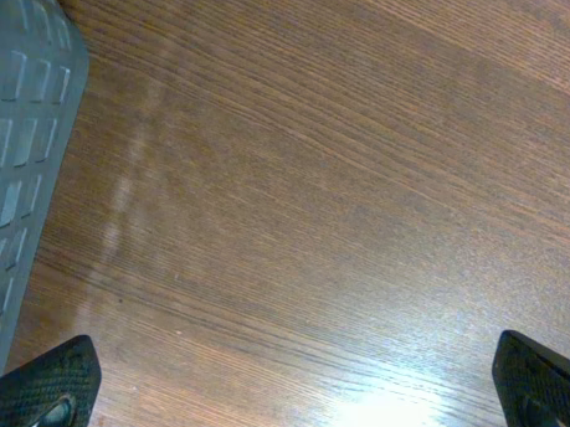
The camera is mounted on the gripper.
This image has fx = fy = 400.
### Please determine how far apart the point at (291, 310) and the point at (260, 158) are.
a) 4.7in b) 13.3in c) 7.9in
a)

### please estimate depth for the point at (260, 158)
a) 17.1in b) 25.3in c) 37.3in d) 11.6in
d)

### Tell me the distance from the camera to the point at (466, 53).
a) 10.9in b) 2.4in c) 1.1in d) 5.1in
a)

### Taking 5.1in as the threshold, is the point at (163, 257) beyond it from the camera?
a) Yes b) No
a)

